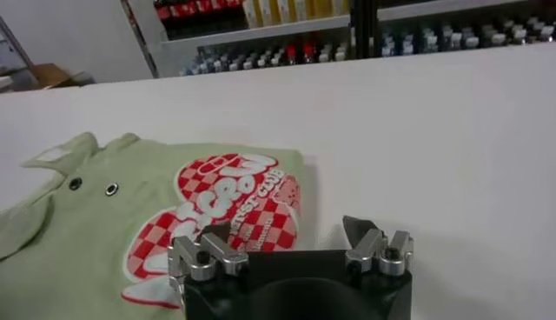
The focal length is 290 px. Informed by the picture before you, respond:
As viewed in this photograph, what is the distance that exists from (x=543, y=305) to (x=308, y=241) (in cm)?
15.0

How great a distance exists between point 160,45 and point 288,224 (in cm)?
145.0

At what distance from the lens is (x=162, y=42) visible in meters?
1.389

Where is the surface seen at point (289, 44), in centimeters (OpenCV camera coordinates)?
(3.9, -54.3, 131.6)

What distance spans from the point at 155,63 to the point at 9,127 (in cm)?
89.3

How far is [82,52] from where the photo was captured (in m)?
2.347

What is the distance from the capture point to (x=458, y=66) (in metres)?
0.421

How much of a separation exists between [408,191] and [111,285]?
0.264m

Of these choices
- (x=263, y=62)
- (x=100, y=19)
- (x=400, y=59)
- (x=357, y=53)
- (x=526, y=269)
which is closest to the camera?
(x=526, y=269)

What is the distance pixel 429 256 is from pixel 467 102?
0.233m

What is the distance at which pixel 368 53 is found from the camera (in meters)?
1.095

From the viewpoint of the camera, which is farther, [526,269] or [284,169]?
[284,169]

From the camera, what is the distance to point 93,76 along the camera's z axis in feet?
8.126

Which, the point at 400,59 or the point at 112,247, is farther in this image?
the point at 400,59

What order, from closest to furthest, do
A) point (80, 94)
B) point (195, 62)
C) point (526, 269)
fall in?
1. point (526, 269)
2. point (80, 94)
3. point (195, 62)

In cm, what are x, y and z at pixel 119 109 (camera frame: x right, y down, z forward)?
(-31.6, -10.6, 55.9)

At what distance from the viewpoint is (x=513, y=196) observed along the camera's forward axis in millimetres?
232

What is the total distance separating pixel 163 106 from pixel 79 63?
253.6 cm

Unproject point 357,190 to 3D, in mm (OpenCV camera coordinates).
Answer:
(71, 25, 269)

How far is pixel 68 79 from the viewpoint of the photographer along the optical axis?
2417 millimetres

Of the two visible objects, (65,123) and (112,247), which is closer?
(112,247)

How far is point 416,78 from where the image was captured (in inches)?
16.45

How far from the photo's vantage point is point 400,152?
30.0 centimetres
